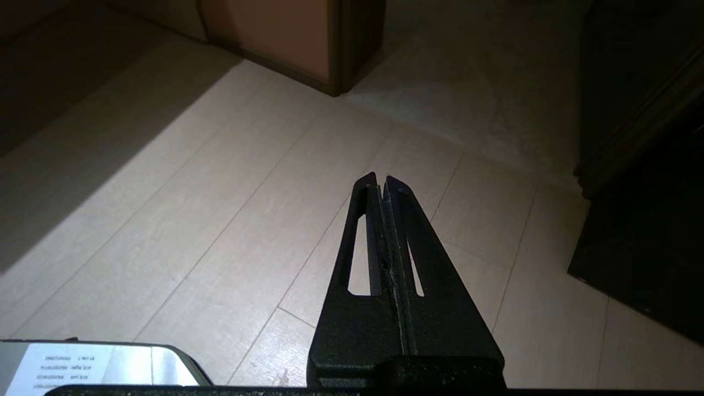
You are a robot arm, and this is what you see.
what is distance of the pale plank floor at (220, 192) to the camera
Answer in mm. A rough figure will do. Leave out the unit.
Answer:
836
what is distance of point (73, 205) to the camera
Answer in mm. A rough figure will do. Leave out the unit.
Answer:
798
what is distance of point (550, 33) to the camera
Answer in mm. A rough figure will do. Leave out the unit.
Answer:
1235
